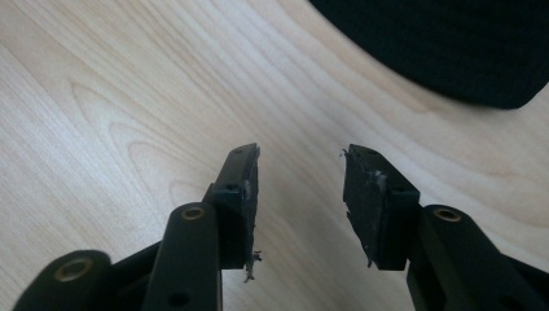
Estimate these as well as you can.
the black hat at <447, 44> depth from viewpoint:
146 mm
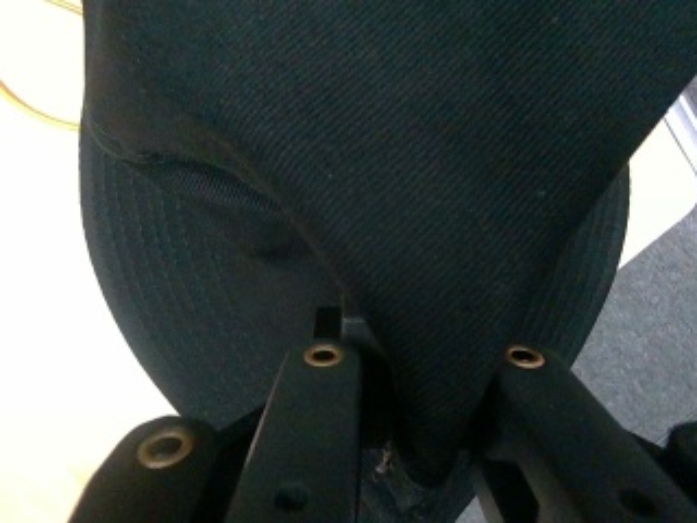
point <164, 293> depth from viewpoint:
162 mm
